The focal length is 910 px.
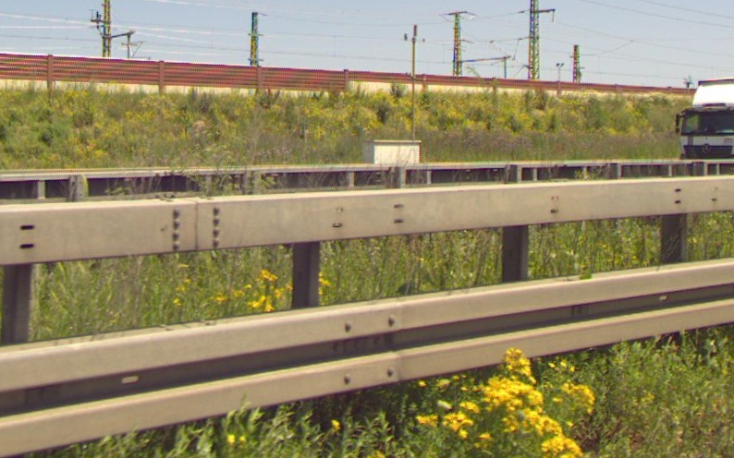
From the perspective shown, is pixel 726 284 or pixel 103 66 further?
pixel 103 66

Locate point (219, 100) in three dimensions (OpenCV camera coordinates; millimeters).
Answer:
(-6107, -5083, 37071)

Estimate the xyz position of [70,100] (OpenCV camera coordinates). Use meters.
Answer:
(-11.22, -4.60, 33.10)

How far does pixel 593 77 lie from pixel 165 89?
95.6ft

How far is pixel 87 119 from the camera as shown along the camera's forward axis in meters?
32.7

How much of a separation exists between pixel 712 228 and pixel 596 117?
43284mm

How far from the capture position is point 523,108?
156ft

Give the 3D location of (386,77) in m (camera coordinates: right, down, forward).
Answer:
(0.88, -6.99, 43.72)

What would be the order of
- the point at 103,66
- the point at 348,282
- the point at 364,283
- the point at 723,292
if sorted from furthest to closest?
the point at 103,66, the point at 723,292, the point at 364,283, the point at 348,282

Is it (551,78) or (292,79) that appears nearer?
(292,79)

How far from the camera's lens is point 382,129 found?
122 feet

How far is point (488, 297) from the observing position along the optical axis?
4.08 m

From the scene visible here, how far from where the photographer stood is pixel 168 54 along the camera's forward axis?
38203 mm

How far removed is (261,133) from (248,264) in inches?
1155

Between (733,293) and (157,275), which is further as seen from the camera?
(733,293)

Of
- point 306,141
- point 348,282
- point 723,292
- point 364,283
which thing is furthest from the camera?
point 306,141

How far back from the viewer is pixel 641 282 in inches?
189

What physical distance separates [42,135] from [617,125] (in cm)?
3049

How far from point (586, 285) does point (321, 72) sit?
130 ft

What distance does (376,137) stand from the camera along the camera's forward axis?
30.6 meters

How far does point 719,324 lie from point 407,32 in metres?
28.3

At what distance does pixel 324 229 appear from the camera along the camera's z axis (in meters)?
3.81

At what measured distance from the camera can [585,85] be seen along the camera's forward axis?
51514mm
